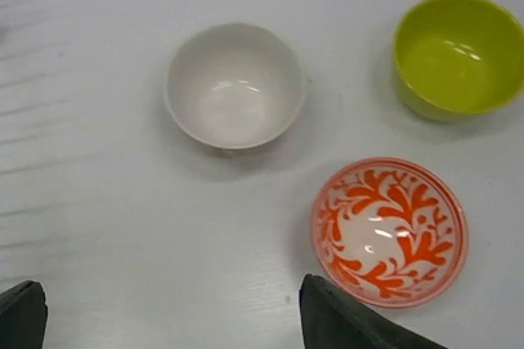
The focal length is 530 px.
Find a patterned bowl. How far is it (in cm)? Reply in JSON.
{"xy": [390, 231], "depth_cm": 42.5}
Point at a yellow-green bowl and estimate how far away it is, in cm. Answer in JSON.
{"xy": [463, 52], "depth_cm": 46.7}
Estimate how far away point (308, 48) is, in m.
0.487
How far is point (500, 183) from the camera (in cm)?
44.8
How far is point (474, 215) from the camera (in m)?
0.441
